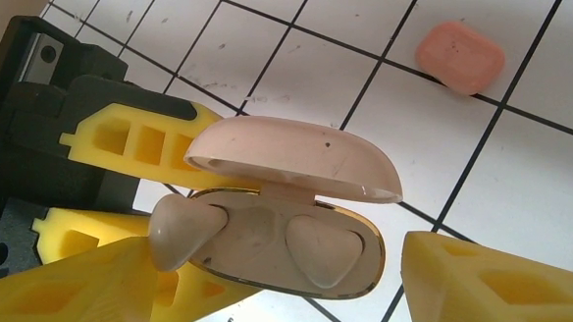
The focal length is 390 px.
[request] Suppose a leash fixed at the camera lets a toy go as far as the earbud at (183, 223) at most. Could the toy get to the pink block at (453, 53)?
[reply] no
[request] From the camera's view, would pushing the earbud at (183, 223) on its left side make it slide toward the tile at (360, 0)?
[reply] yes
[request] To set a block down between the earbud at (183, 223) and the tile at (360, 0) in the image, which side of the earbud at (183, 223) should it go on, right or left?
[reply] right
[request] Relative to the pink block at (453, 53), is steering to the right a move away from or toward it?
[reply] toward
